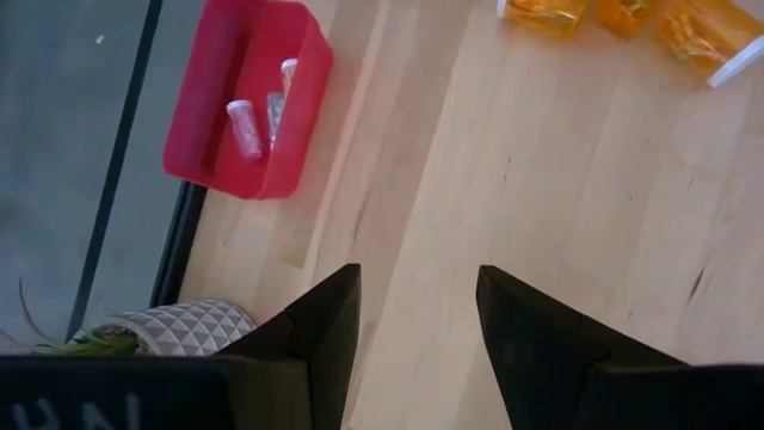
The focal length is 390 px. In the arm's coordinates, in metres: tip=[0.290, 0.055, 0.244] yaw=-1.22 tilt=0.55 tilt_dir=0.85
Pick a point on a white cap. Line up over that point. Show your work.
White cap: at (741, 63)
Spot straight below the gripper: (477, 276)
Gap right in the image ≈ 0.196 m
Gap up in the image ≈ 0.154 m
Image right, in the arm's axes = (cos(yaw), sin(yaw)) = (cos(-1.22), sin(-1.22)) = (0.344, -0.939)
Image up, in the arm's axes = (-sin(yaw), cos(yaw)) = (0.939, 0.344)
Move = gap right × image right + gap up × image up = 0.196 × (0.344, -0.939) + 0.154 × (0.939, 0.344) = (0.212, -0.131) m
Goal = tip + move = (0.290, 0.055) + (0.212, -0.131) = (0.502, -0.076) m
Distance to move = √(0.212² + (-0.131)²) = 0.249 m
Lined up before the move (within 0.02 m)? 0.249 ≥ 0.02, so no
